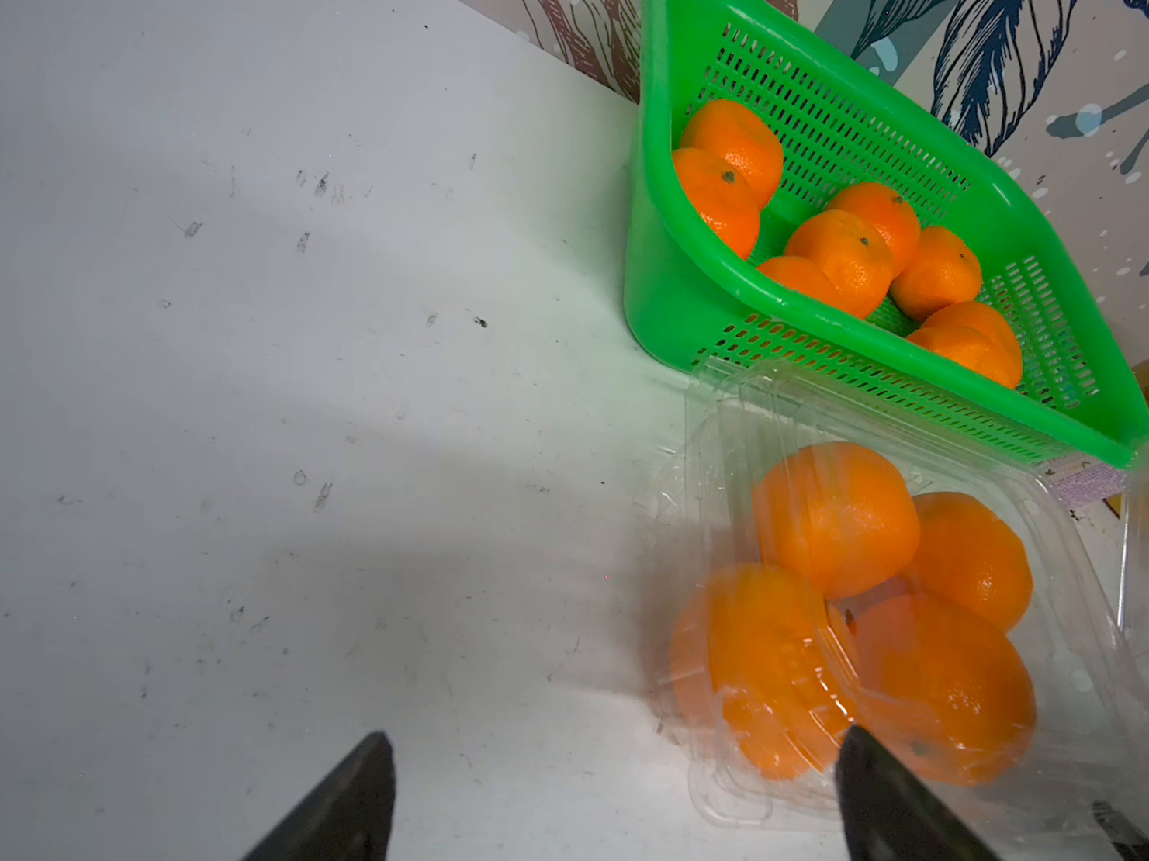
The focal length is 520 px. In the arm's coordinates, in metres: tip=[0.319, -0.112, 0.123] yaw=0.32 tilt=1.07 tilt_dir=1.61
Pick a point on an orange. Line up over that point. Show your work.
Orange: pixel (726, 130)
Going straight down, the gripper lands at: (467, 767)
Error right in the image ≈ 0.105 m
Error up in the image ≈ 0.335 m
Image right, in the arm's axes = (cos(yaw), sin(yaw)) = (cos(0.32), sin(0.32)) = (0.949, 0.315)
Image up, in the arm's axes = (-sin(yaw), cos(yaw)) = (-0.315, 0.949)
Move = error right × image right + error up × image up = 0.105 × (0.949, 0.315) + 0.335 × (-0.315, 0.949) = (-0.006, 0.351) m
New position = tip + move = (0.319, -0.112) + (-0.006, 0.351) = (0.313, 0.239) m
Length of the move = √((-0.006)² + 0.351²) = 0.351 m
Lined up to begin with (within 0.02 m)? 0.351 ≥ 0.02, so no
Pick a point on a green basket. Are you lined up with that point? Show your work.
Green basket: pixel (726, 50)
Going straight down, the gripper lands at: (467, 767)
Error right in the image ≈ 0.102 m
Error up in the image ≈ 0.400 m
Image right, in the arm's axes = (cos(yaw), sin(yaw)) = (cos(0.32), sin(0.32)) = (0.949, 0.315)
Image up, in the arm's axes = (-sin(yaw), cos(yaw)) = (-0.315, 0.949)
Move = error right × image right + error up × image up = 0.102 × (0.949, 0.315) + 0.400 × (-0.315, 0.949) = (-0.029, 0.412) m
New position = tip + move = (0.319, -0.112) + (-0.029, 0.412) = (0.290, 0.300) m
Length of the move = √((-0.029)² + 0.412²) = 0.413 m
Lined up (within 0.02 m)? 0.413 ≥ 0.02, so no
